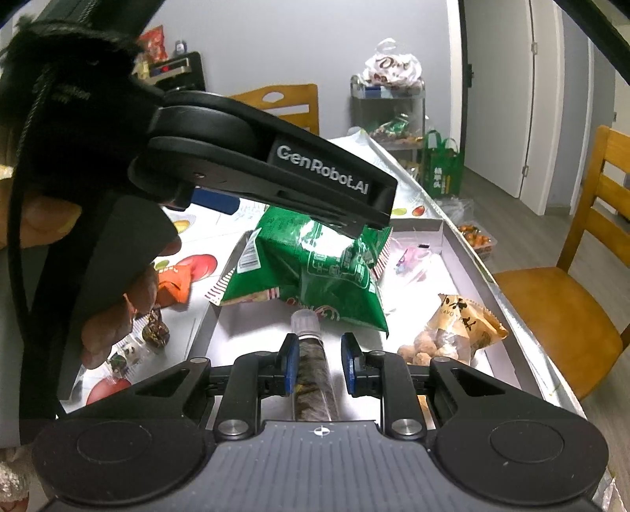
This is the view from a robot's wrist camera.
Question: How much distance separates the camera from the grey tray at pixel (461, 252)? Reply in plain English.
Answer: Along the camera's viewing axis, the grey tray at pixel (461, 252) is 219 millimeters out.

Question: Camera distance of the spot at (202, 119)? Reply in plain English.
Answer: The camera sees the spot at (202, 119) at a depth of 66 millimeters.

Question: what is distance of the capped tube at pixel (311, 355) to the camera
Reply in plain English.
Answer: The camera sees the capped tube at pixel (311, 355) at a depth of 123 millimeters.

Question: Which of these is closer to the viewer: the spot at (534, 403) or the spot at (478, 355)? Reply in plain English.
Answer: When the spot at (534, 403) and the spot at (478, 355) are compared by distance to the camera, the closer is the spot at (534, 403).

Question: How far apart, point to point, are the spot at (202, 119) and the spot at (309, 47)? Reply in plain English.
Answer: Straight-line distance, the spot at (202, 119) to the spot at (309, 47): 1508 millimeters.

